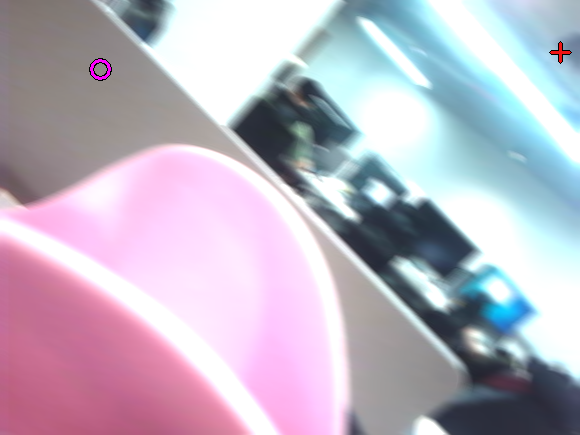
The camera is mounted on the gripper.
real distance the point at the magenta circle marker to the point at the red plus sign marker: 3.59 meters
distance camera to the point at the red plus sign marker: 3.14 meters
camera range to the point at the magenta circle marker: 0.58 meters
